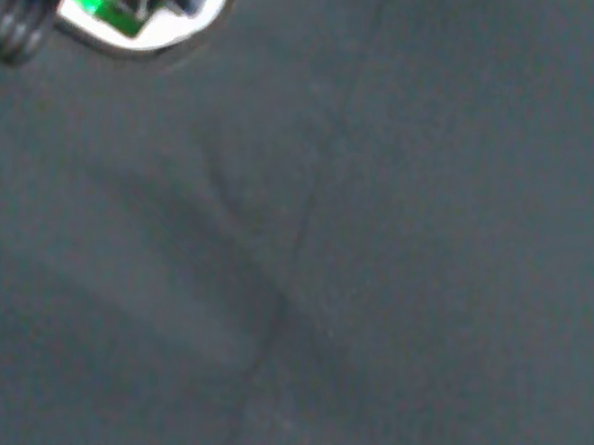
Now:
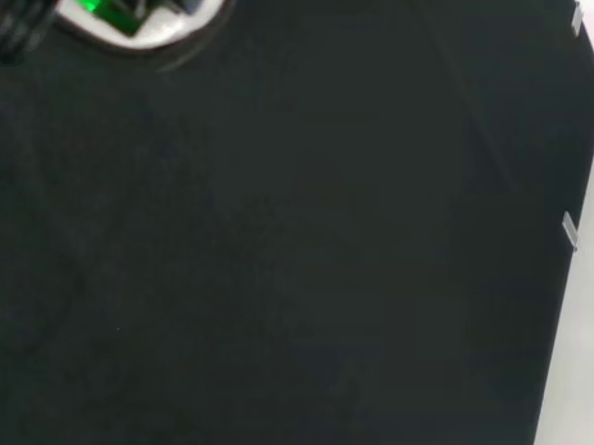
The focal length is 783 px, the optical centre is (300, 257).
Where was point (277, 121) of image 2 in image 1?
[440, 99]
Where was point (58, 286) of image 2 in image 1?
[270, 304]
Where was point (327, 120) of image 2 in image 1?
[493, 85]
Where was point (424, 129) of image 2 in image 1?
out of view
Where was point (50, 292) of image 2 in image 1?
[264, 311]
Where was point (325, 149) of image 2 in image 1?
[500, 115]
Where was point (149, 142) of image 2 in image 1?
[319, 150]
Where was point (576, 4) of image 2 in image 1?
out of view
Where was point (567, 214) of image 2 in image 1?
out of view
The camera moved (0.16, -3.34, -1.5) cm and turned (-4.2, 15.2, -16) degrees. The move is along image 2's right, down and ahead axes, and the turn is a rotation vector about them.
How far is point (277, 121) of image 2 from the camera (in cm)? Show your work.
Same point in image 1: (440, 99)
Lens distortion: small
Without the rotation = (440, 99) rotated by (4.2, -15.2, 16) degrees = (280, 58)
Shift in y = 58 − 121 = -63 px
Pixels from centre = 58 − 257 = -199 px
Depth = (focal length × move down − pixels from centre × move ahead) ÷ shift = (783 × (-3.34) − (-199) × (-1.5)) ÷ (-63) = (-2615.22 − 298.5) ÷ (-63) = -2913.72 ÷ (-63) = 46.2 cm
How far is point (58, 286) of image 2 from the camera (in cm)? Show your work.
Same point in image 1: (270, 304)
Lens distortion: small
Without the rotation = (270, 304) rotated by (4.2, -15.2, 16) degrees = (53, 207)
Shift in y = 207 − 286 = -79 px
Pixels from centre = 207 − 257 = -50 px
Depth = (focal length × move down − pixels from centre × move ahead) ÷ shift = (783 × (-3.34) − (-50) × (-1.5)) ÷ (-79) = (-2615.22 − 75) ÷ (-79) = -2690.22 ÷ (-79) = 34.1 cm
